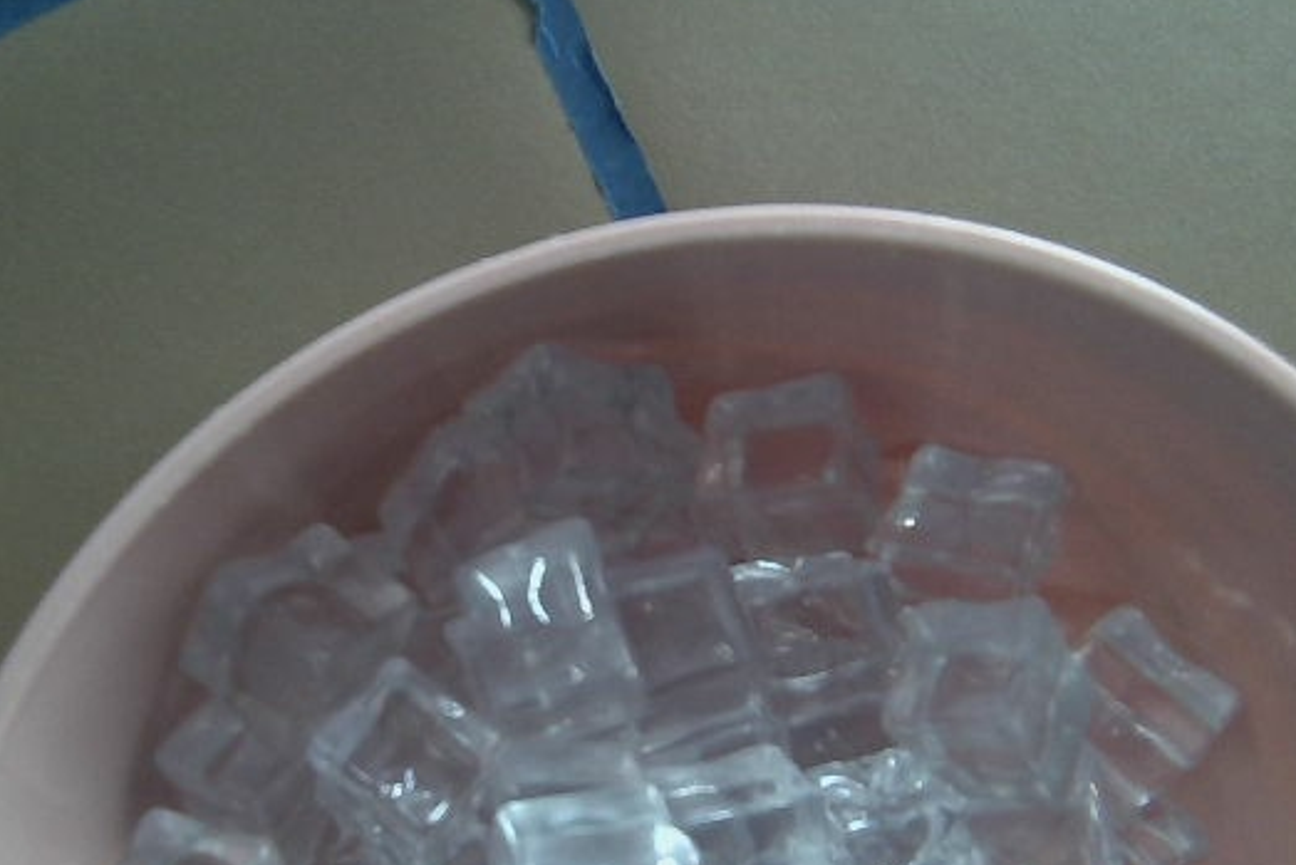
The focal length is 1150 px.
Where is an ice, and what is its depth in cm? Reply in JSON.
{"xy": [967, 531], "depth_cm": 17.7}
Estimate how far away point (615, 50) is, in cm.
21.6
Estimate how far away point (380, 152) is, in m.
0.216
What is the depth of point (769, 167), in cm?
21.9
